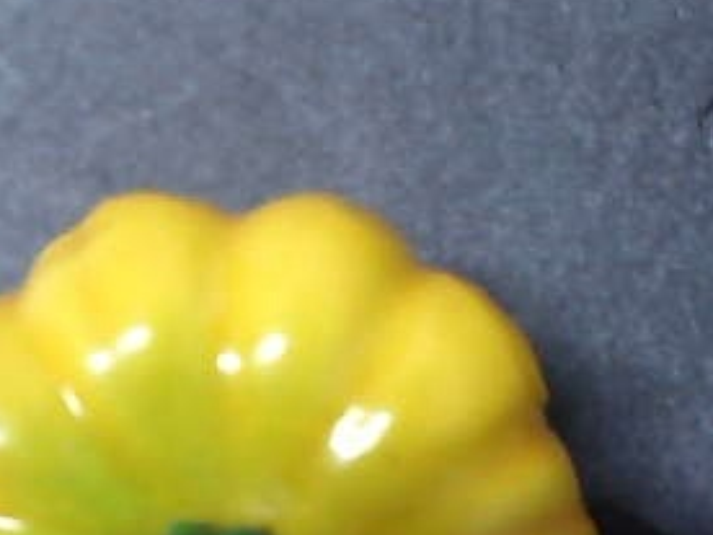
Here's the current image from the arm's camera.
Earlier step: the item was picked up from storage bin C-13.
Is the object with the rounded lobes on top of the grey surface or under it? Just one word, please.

On

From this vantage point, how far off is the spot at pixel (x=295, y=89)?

163 mm

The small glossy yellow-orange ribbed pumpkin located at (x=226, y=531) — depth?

99 mm

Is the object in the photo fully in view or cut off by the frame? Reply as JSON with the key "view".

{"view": "cut off"}

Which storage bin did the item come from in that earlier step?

It came from storage bin C-13.

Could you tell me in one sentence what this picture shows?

A shiny yellow, ribbed, pumpkin-like object with a greenish tint toward its middle sits on a dark grey surface, partly cut off by the edge of the photo.

